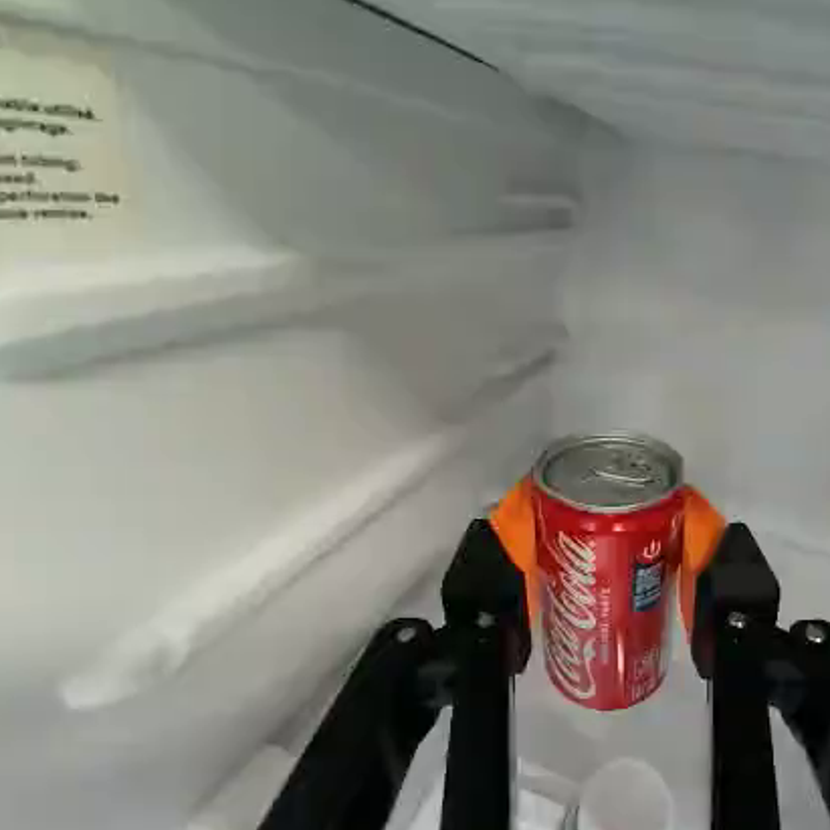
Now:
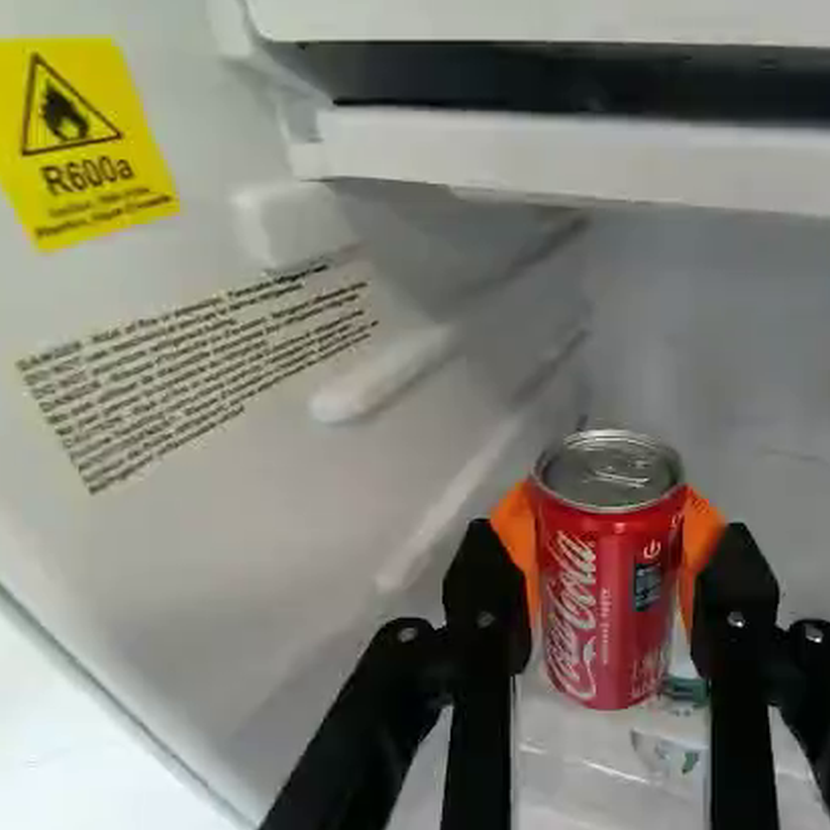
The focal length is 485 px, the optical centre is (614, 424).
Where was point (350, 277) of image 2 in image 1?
[47, 87]
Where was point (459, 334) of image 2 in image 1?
[335, 287]
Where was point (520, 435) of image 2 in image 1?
[437, 464]
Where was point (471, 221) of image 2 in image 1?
[383, 124]
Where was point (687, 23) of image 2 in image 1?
out of view
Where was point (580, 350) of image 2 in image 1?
[546, 377]
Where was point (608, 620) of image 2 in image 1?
moved
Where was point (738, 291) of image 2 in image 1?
[749, 331]
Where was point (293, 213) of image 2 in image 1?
out of view
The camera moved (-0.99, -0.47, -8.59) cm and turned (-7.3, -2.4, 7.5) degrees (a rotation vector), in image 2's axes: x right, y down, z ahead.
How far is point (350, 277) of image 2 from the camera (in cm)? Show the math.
Match in image 1: (47, 87)
Lens distortion: too large to triangulate
Depth ≈ 15.7 cm
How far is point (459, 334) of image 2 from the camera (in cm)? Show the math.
Match in image 1: (335, 287)
Lens distortion: small
Corrected for the turn = (335, 287) rotated by (7.3, 2.4, -7.5) degrees = (331, 260)
Parallax in x = 331 - 459 = -128 px
Pixels from centre = 331 - 614 = -283 px
Depth = (focal length × move right - pixels from centre × move ahead) / parallax = (485 × (-0.99) - (-283) × (-8.59)) / (-128) = (-480.15 - 2430.97) / (-128) = -2911.12 / (-128) = 22.7 cm
